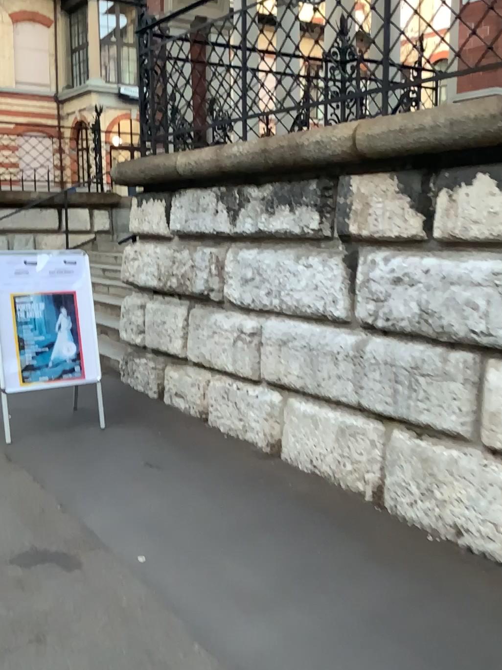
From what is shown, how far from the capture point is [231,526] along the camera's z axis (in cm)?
361

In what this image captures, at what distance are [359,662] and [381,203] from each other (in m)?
2.20

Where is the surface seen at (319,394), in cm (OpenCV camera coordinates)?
(38, 33, 427)

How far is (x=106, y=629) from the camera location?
2.78 meters

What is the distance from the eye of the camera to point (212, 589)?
3.04 meters

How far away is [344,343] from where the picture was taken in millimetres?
4087

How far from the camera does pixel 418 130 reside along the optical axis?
134 inches

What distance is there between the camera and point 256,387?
15.8ft

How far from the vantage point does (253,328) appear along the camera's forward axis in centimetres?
483

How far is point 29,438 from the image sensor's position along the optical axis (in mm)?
5059

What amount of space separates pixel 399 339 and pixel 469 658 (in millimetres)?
1576

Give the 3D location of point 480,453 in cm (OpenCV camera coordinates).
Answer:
(99, 51, 334)

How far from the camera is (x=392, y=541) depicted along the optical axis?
3477 millimetres

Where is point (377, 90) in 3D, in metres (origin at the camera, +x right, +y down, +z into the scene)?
(0.64, -1.24, 3.90)

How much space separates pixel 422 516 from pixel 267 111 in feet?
8.30

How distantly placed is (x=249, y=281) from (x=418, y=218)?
4.81 ft

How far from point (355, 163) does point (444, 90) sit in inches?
26.0
